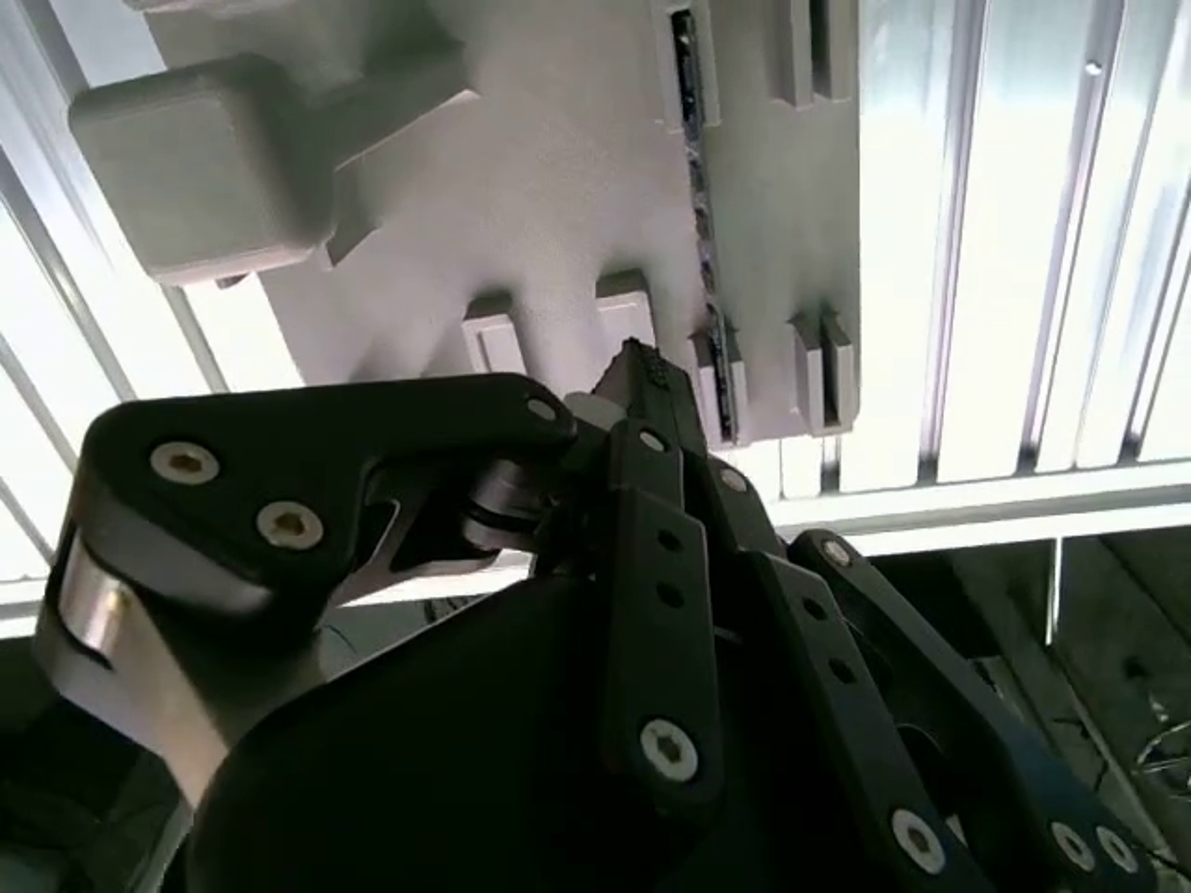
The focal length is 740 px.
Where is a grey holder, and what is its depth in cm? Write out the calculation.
Position in the image: (213, 159)
Edge pixels: (265, 57), (294, 260)
Apparent size = √((294 − 265)² + (260 − 57)²) = 205 px
Real size ≈ 2.9 cm
Depth = focal length × real size ÷ apparent size = 740 × 2.9 ÷ 205 = 10.5 cm
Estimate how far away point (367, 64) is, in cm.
22.1
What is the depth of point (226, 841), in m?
0.05
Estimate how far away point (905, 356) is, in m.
0.27
